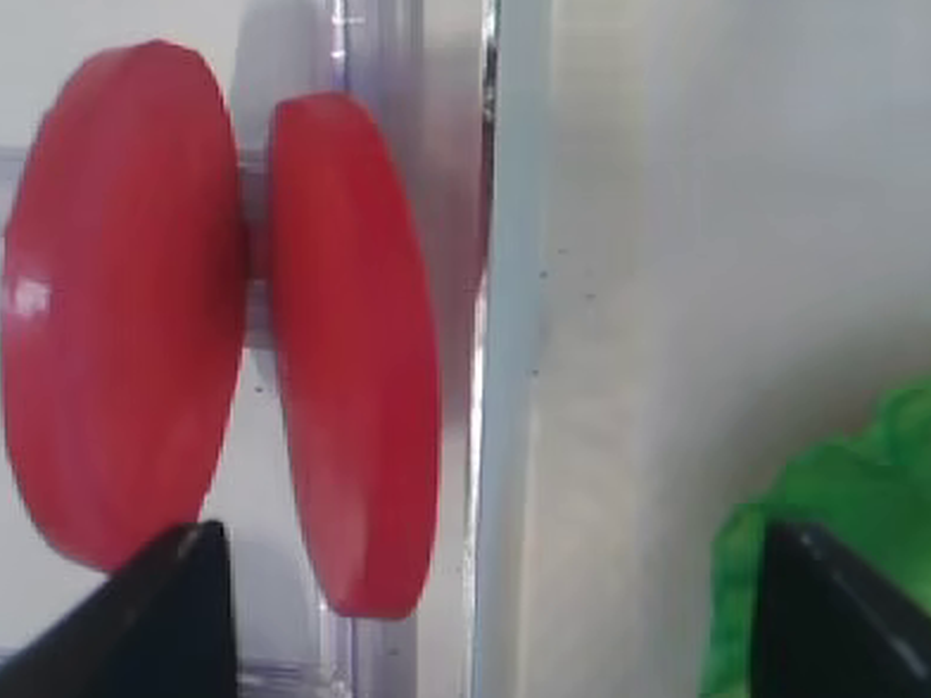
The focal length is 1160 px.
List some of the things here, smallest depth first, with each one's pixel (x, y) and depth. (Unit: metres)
- red tomato slice: [352, 324]; 0.152 m
- red tomato slice: [124, 281]; 0.155 m

